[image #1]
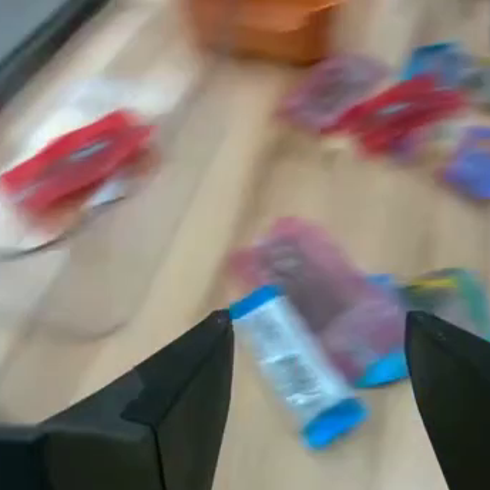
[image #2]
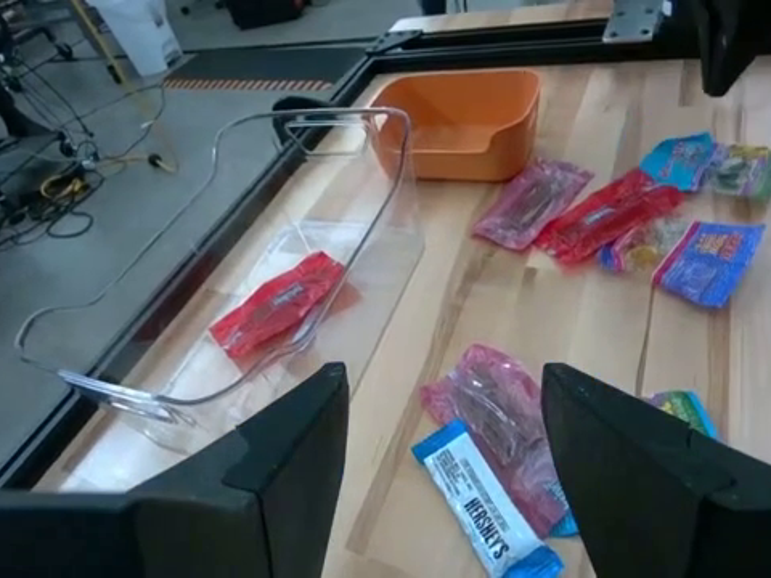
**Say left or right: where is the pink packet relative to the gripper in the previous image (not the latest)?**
right

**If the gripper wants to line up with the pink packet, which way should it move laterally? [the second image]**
right

